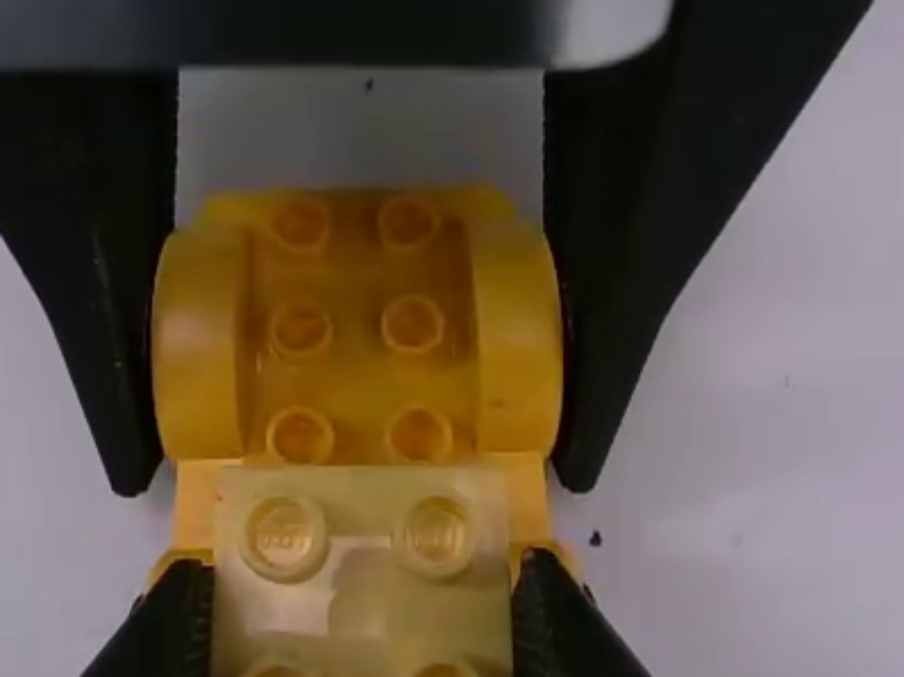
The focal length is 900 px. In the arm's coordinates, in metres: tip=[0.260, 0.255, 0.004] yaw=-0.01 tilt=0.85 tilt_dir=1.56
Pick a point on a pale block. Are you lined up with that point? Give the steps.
Pale block: at (362, 637)
Where the gripper would land if lowered straight down: (359, 609)
Error right in the image ≈ 0.000 m
Error up in the image ≈ -0.002 m
Image right, in the arm's axes = (cos(yaw), sin(yaw)) = (cos(-0.01), sin(-0.01)) = (1.000, -0.010)
Image up, in the arm's axes = (-sin(yaw), cos(yaw)) = (0.010, 1.000)
Move = error right × image right + error up × image up = 0.000 × (1.000, -0.010) + (-0.002) × (0.010, 1.000) = (0.000, -0.002) m
Target = tip + move = (0.260, 0.255) + (0.000, -0.002) = (0.260, 0.253) m
Distance to move = √(0.000² + (-0.002)²) = 0.002 m
Lined up (within 0.02 m)? 0.002 < 0.02, so yes
